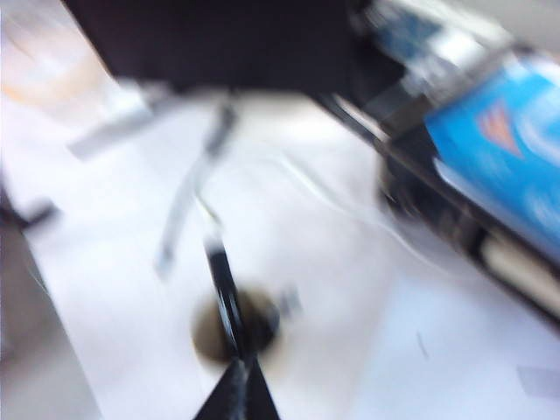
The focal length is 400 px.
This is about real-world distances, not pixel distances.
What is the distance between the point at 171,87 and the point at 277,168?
0.254 meters

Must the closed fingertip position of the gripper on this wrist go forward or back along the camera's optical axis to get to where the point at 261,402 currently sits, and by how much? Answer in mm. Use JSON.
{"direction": "back", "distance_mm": 17}

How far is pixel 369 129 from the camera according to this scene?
526mm

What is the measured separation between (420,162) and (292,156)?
0.679 ft

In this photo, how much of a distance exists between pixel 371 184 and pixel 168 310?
272mm

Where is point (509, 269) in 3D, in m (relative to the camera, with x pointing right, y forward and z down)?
(0.191, 0.339, 0.051)

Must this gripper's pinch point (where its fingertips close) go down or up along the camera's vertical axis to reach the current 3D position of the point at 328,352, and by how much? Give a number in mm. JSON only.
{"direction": "down", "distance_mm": 98}

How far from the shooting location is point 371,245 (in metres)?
0.433

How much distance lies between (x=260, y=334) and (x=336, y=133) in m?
0.302

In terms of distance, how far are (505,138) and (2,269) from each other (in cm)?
55.4

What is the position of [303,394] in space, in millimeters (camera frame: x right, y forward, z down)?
(16, 359, 167)

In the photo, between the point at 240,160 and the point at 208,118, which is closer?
the point at 240,160

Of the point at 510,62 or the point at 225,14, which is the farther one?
the point at 225,14

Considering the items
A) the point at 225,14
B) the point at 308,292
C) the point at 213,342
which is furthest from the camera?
the point at 225,14

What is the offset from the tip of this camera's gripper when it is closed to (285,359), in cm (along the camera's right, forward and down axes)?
(1.0, 28.2, 10.5)

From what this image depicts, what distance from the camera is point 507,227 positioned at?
0.300m

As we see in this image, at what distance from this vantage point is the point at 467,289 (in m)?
0.391

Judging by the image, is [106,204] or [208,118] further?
[208,118]

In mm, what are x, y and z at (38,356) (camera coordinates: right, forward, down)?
(-254, 412, 153)

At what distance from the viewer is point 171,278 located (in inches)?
17.50

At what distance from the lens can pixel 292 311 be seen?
0.403m

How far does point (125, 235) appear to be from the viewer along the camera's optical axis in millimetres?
487

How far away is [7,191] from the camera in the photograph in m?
0.562

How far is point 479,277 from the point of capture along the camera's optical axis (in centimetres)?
39.6

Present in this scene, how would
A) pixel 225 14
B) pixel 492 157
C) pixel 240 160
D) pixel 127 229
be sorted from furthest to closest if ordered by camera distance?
pixel 240 160, pixel 127 229, pixel 225 14, pixel 492 157

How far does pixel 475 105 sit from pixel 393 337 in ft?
0.711

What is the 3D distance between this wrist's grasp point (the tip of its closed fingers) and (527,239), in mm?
270
